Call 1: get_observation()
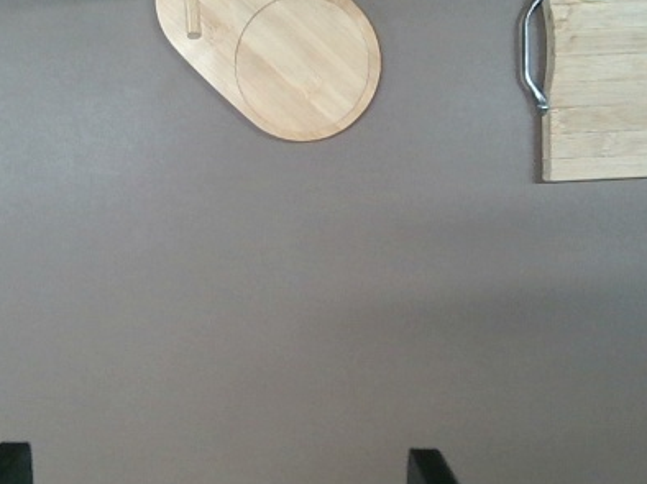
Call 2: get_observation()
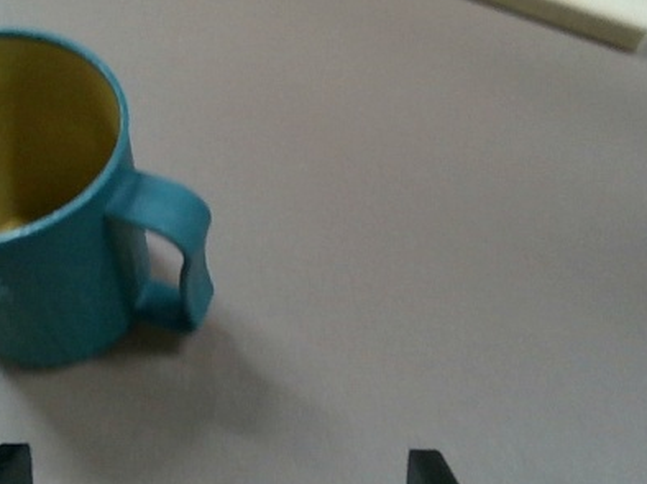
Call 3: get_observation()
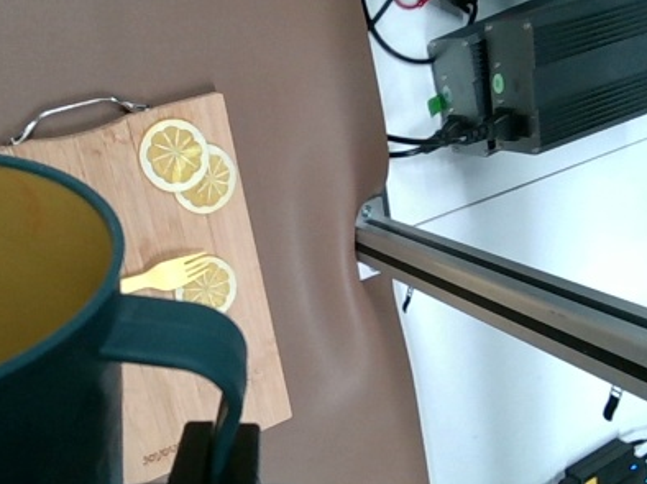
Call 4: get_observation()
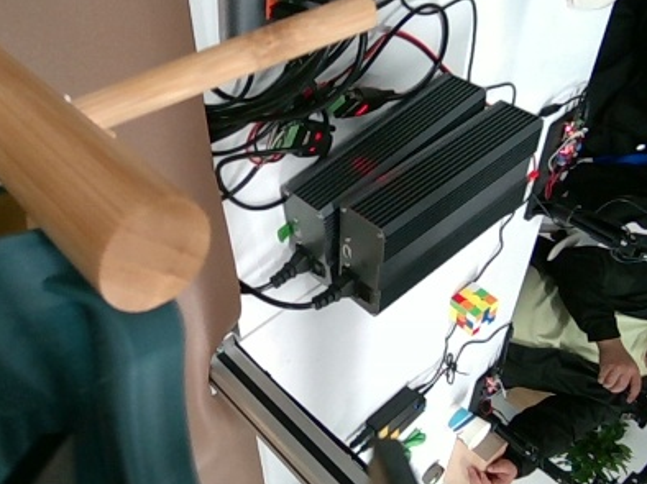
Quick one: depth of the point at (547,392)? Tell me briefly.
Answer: 78 inches.
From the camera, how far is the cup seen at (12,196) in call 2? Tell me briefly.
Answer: 10 inches from the camera.
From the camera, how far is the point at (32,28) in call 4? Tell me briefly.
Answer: It's about 14 inches away.
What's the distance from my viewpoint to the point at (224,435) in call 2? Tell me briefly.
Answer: Estimated at 9 inches.
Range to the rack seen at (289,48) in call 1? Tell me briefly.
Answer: I'd say 22 inches.
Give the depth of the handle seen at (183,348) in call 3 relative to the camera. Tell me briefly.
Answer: 5 inches.
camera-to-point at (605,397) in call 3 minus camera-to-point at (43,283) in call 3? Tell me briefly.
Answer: The gap is 32 inches.
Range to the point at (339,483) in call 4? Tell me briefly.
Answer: Close to 22 inches.
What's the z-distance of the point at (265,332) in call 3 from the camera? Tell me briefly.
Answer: Its depth is about 24 inches.
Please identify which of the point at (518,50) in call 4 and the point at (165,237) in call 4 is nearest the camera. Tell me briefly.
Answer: It's the point at (165,237) in call 4.
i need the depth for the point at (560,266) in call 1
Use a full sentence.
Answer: The camera is 24 inches from the point at (560,266) in call 1.
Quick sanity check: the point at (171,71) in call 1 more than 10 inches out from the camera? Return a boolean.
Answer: True
